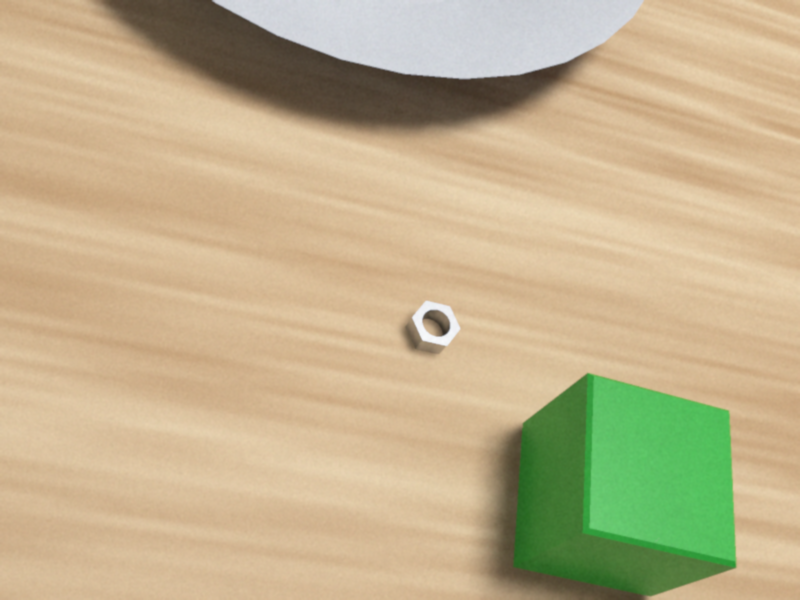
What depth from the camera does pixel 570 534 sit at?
179 millimetres

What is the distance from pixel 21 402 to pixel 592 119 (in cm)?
16.0

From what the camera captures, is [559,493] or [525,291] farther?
[525,291]

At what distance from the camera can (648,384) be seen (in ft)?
0.76

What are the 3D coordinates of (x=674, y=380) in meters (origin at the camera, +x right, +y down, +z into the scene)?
(0.065, 0.019, 0.234)

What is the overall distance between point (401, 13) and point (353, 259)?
7.0 centimetres

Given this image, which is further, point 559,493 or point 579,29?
point 579,29

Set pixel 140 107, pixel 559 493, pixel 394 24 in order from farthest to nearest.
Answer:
pixel 394 24
pixel 140 107
pixel 559 493

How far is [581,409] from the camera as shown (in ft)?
0.62

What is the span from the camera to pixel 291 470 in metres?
0.19

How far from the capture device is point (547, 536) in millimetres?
188

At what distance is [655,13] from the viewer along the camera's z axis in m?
0.29

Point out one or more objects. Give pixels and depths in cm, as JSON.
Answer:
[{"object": "cube", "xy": [626, 488], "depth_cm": 18.0}]

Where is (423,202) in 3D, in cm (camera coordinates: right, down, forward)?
(0.6, -2.3, 23.3)

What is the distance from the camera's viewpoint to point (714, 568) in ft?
0.60

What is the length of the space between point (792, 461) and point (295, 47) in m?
0.16

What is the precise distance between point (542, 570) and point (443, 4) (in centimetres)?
14.5

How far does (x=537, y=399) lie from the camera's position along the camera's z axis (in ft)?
0.72
